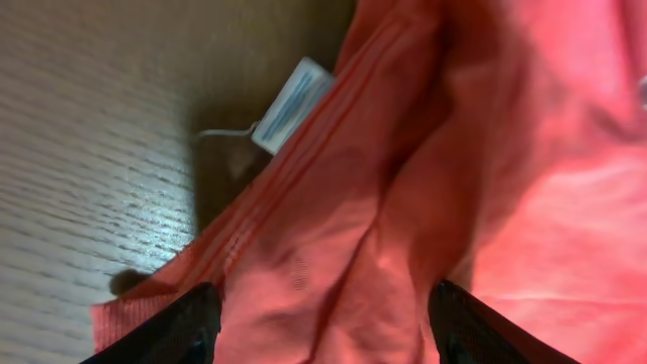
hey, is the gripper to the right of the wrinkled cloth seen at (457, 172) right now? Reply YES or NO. NO
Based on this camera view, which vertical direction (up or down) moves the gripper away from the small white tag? Down
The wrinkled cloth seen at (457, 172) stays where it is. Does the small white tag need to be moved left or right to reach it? Right
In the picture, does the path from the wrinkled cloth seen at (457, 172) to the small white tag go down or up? Up
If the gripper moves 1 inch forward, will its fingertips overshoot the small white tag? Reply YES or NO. NO
